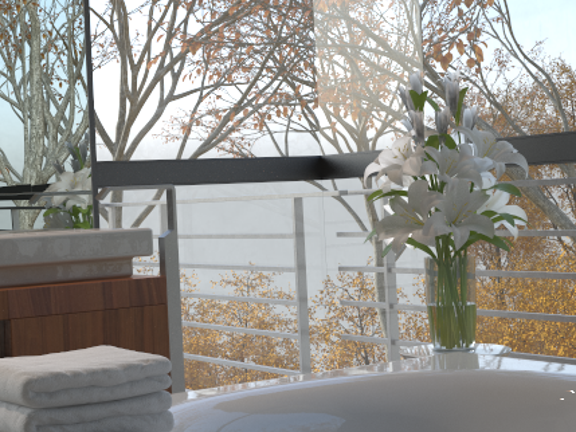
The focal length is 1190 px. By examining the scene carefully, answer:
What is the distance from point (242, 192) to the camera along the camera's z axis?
6977 millimetres

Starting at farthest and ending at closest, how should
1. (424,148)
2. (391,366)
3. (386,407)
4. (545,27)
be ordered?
(545,27)
(424,148)
(391,366)
(386,407)

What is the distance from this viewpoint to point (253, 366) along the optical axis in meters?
9.70

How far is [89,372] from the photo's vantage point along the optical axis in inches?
85.3

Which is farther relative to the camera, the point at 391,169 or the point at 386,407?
the point at 391,169

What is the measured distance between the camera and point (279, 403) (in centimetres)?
263

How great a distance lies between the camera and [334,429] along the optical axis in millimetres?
2658

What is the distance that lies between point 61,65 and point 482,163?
148cm

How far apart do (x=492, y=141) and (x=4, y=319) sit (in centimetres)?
145

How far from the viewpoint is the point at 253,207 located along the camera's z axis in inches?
277

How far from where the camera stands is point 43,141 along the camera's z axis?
3.87 m

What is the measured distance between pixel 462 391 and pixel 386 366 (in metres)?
0.23

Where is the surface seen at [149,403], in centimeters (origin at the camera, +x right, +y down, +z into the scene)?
(-26, 35, 223)

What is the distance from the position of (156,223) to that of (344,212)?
116cm

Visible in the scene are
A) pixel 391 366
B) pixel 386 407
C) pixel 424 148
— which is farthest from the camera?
pixel 424 148

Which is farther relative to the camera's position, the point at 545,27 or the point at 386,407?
the point at 545,27

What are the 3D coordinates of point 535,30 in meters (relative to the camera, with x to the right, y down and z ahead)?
(1.18, -0.90, 5.78)

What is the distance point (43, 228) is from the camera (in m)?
3.86

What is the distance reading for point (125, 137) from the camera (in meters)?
25.0

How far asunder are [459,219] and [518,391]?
2.27ft

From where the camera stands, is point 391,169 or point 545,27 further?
point 545,27

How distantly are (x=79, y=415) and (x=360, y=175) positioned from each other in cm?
236

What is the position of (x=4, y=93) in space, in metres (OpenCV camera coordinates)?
(-0.91, -0.39, 3.77)
